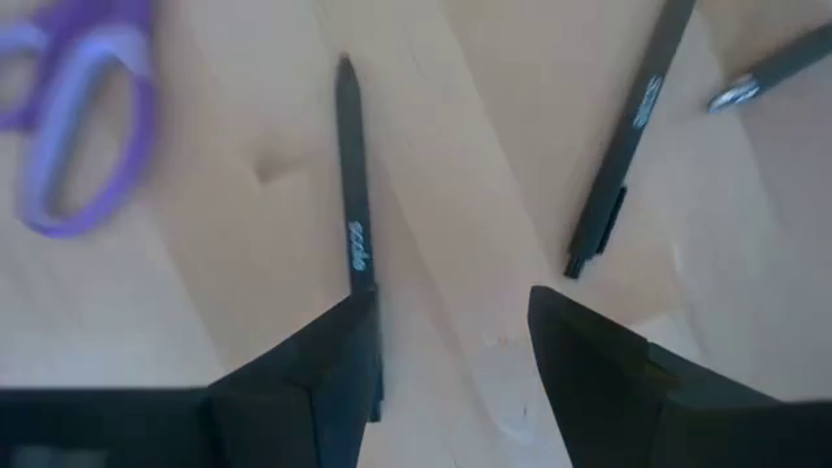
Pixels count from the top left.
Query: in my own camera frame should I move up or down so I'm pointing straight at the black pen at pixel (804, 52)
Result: Go up to aim at the black pen at pixel (804, 52).
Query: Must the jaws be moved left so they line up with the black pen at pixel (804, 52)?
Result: No
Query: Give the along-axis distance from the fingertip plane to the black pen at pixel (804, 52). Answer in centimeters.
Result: It's 9 centimeters.
